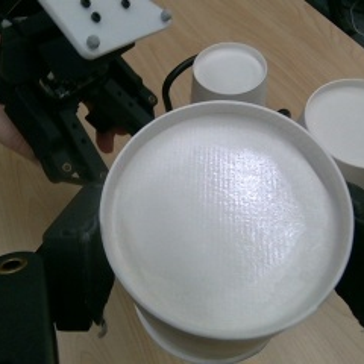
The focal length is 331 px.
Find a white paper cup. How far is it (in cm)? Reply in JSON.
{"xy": [225, 228], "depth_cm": 7.7}
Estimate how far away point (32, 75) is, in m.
0.178
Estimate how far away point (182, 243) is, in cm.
7.6
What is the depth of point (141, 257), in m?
0.075
